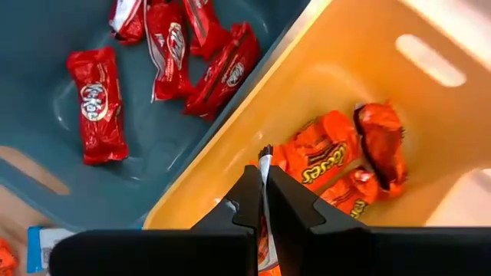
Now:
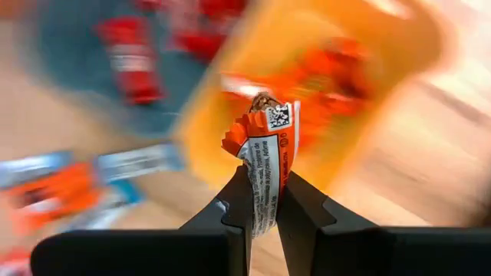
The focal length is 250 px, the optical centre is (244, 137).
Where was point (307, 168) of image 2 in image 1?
hidden
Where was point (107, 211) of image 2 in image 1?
out of view
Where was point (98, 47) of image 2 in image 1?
[43, 84]
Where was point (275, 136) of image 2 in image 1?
moved
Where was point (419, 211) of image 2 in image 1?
out of view
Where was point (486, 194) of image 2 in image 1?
out of view
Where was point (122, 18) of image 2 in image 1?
[81, 49]
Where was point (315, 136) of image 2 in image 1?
hidden
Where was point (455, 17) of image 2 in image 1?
out of view
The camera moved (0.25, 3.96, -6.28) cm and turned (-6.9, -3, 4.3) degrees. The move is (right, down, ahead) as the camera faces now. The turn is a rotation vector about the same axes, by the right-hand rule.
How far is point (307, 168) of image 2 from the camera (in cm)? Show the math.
In image 1: hidden, so can't triangulate
Depth by eye ~ 26.2 cm
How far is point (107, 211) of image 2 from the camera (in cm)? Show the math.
In image 1: out of view, so can't triangulate
Depth by eye ~ 26.9 cm
